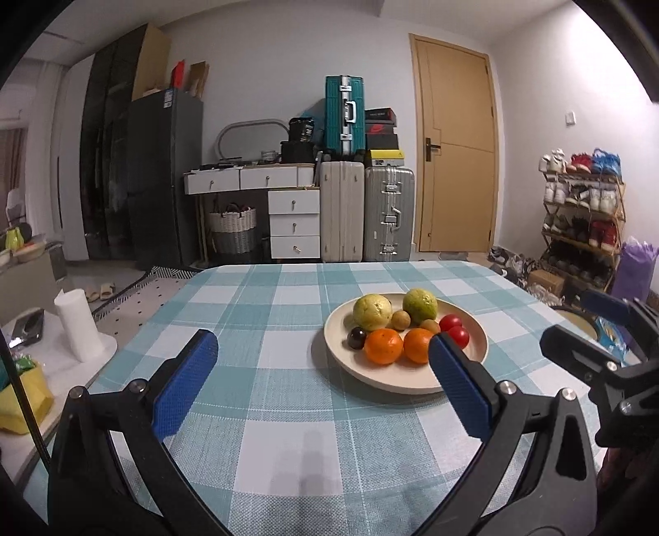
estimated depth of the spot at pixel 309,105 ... 1.99 m
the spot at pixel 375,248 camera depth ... 2.06 m
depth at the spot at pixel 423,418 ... 0.20 m
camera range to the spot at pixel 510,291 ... 0.46 m
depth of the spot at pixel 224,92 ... 1.91 m
